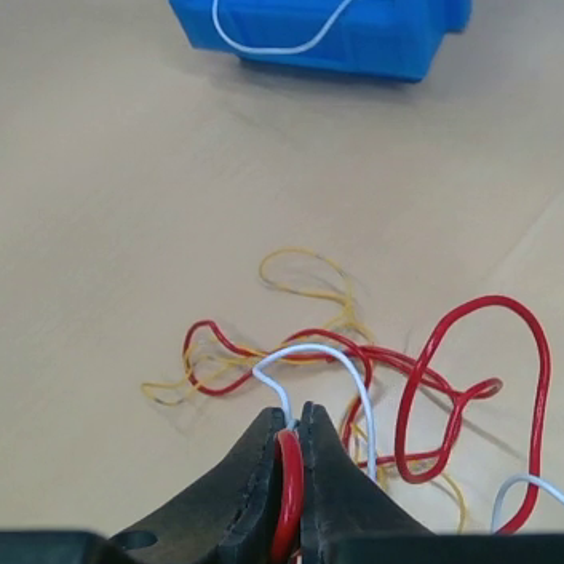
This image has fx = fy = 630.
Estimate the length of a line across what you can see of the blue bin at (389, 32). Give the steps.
Physical span ≈ 16.3 cm
Edges: (178, 16), (468, 16)
Span in pixels = 468 − 178 = 290 px
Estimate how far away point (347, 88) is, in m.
0.364
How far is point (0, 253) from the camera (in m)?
0.378
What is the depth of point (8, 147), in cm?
41.9
